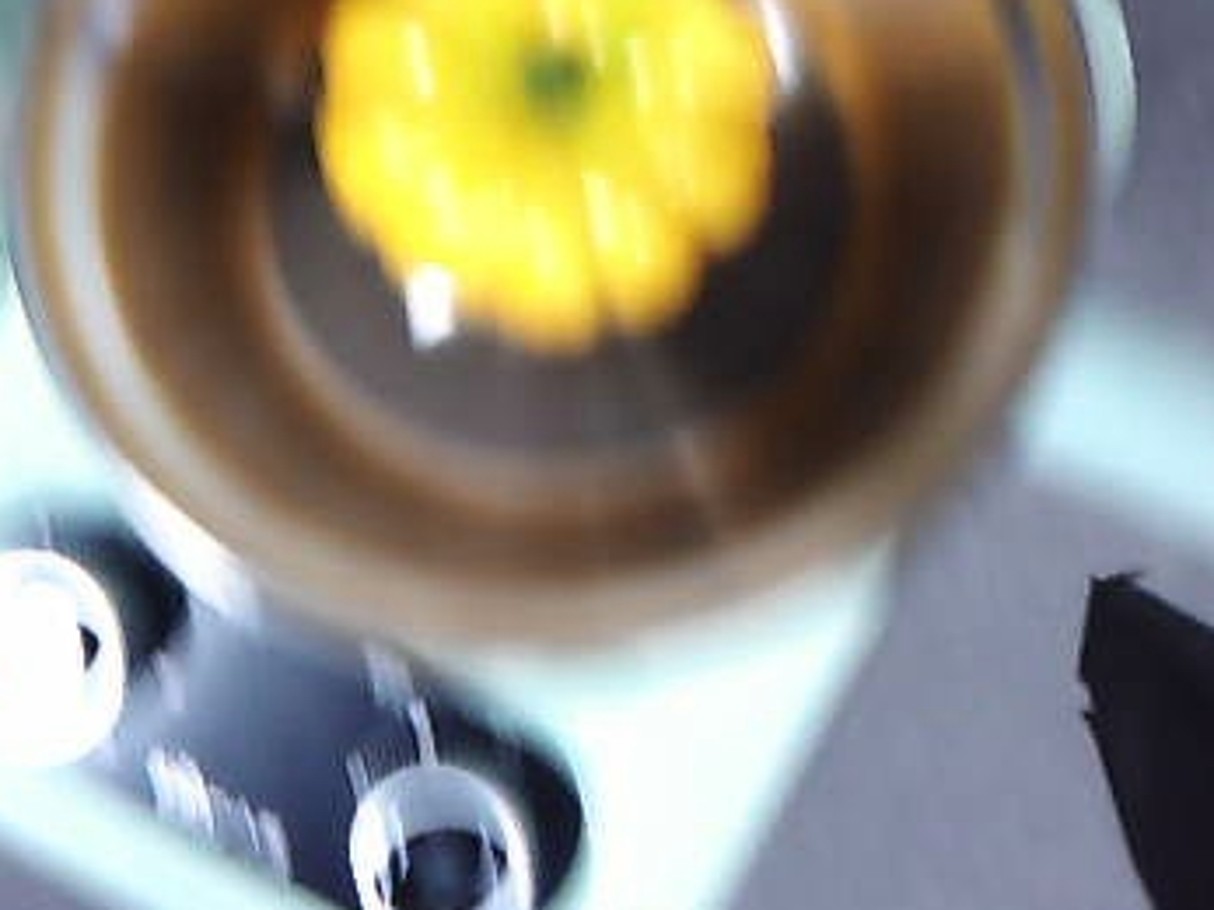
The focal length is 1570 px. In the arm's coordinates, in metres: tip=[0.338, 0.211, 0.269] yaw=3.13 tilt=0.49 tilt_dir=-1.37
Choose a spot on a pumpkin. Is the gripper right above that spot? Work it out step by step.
Pumpkin: pixel (547, 96)
Going straight down, the gripper lands at: (582, 539)
Offset right in the image ≈ -0.008 m
Offset up in the image ≈ 0.071 m
Image right, in the arm's axes = (cos(yaw), sin(yaw)) = (cos(3.13), sin(3.13)) = (-1.000, 0.012)
Image up, in the arm's axes = (-sin(yaw), cos(yaw)) = (-0.012, -1.000)
Move = offset right * image right + offset up * image up = -0.008 * (-1.000, 0.012) + 0.071 * (-0.012, -1.000) = (0.007, -0.071) m
New position = tip + move = (0.338, 0.211) + (0.007, -0.071) = (0.345, 0.140) m
Distance to move = sqrt(0.007^2 + (-0.071)^2) = 0.071 m
Lined up (within 0.02 m)? 0.071 >= 0.02, so no
